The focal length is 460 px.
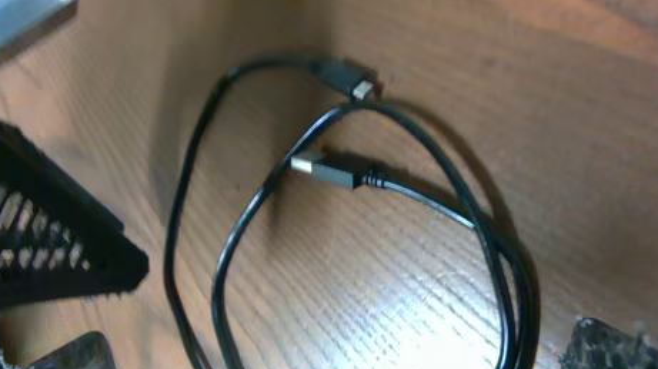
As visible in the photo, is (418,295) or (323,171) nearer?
(418,295)

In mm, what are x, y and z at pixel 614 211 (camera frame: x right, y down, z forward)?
(82, 8, 132)

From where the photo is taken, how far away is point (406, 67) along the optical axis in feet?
0.60

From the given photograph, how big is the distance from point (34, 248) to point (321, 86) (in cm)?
12.9

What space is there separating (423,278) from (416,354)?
0.087 ft

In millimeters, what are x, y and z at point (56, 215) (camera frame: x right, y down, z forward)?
(-90, 10, 152)

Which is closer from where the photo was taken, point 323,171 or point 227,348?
point 323,171

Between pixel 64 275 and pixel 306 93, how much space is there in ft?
0.41

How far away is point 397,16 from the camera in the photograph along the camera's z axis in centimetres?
19.2

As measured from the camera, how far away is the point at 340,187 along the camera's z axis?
19.3 cm

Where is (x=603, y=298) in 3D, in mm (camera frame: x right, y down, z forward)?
(78, 32, 129)

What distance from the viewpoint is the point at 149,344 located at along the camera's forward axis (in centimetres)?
25.6

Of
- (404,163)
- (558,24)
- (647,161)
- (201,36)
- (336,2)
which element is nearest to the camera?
(647,161)

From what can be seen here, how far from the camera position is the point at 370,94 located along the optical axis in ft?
0.63

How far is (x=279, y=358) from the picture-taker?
0.644ft

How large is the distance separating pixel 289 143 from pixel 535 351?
133mm

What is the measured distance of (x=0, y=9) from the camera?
162 mm

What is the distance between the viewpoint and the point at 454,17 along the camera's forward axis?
0.575ft

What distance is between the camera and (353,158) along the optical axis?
0.630ft

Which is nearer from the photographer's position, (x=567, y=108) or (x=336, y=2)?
(x=567, y=108)

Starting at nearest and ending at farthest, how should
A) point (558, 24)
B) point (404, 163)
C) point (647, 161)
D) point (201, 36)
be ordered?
point (647, 161), point (558, 24), point (404, 163), point (201, 36)

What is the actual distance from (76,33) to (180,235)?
24.7 cm
